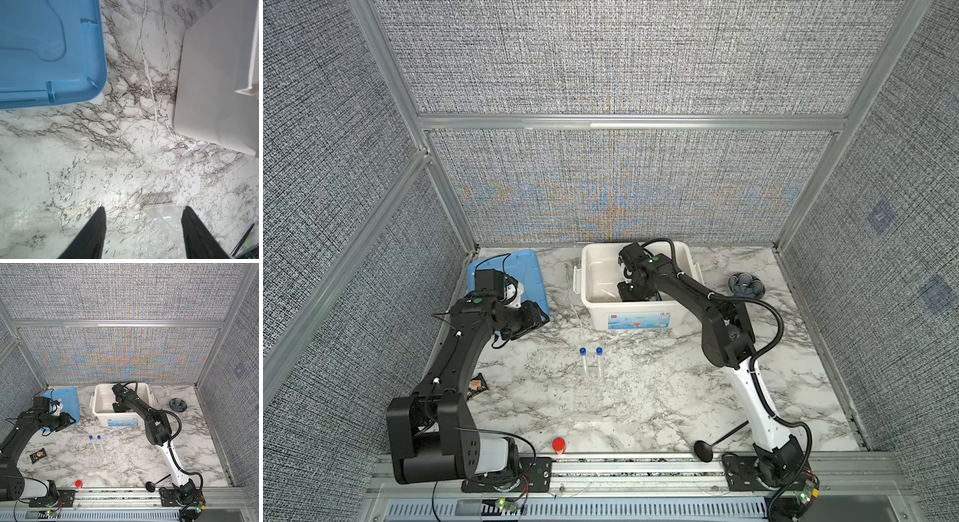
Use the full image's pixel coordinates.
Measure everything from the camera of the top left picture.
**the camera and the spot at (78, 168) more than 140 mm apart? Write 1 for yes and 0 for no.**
1

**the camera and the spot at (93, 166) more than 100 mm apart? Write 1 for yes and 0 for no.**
1

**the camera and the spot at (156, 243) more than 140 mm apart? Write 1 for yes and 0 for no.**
1

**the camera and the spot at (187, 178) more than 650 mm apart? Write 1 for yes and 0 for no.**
0

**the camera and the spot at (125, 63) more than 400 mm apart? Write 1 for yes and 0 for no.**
0

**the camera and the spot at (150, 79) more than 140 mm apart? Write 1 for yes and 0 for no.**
1

